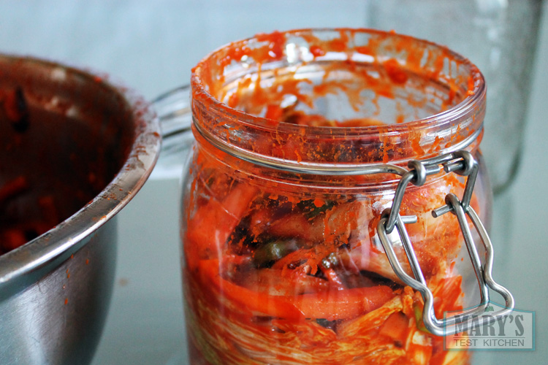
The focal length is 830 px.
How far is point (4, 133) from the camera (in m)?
0.40
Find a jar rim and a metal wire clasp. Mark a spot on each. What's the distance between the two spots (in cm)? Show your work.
Jar rim: pixel (366, 131), depth ≈ 25.5 cm
Metal wire clasp: pixel (460, 212), depth ≈ 26.5 cm
Gap across the image ≈ 4.0 cm
Depth gap = 26.5 - 25.5 = 1.0 cm
Total distance = √(gap across the image² + depth gap²) = √(4.0² + 1.0²) = 4.1 cm
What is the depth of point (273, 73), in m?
0.36
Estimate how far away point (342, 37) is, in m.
0.34
